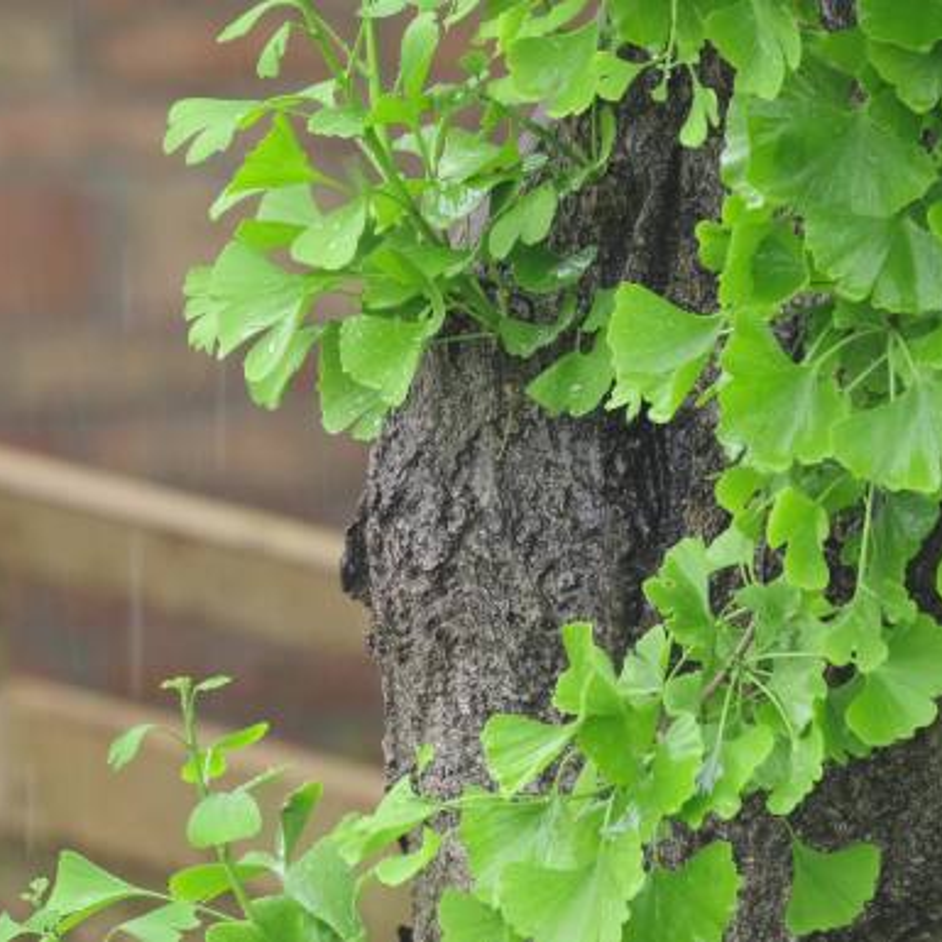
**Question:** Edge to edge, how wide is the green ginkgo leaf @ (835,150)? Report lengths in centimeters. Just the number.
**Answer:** 6.5

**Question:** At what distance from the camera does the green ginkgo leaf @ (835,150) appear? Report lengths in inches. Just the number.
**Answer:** 50.3

